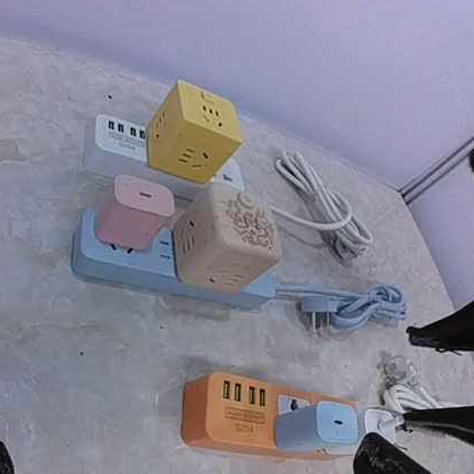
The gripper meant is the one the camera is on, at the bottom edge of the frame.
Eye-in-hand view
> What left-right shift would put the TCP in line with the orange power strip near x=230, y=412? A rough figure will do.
Should be 34 millimetres right.
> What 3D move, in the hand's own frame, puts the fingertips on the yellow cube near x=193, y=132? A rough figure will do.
Shift 12 millimetres right, 48 millimetres up and 256 millimetres forward.
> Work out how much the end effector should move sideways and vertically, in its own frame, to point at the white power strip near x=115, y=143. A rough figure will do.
Go 54 millimetres left and 36 millimetres up.
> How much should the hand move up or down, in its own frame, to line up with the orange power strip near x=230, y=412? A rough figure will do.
The gripper should go 110 millimetres down.
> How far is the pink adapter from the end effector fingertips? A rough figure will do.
That's about 180 millimetres.
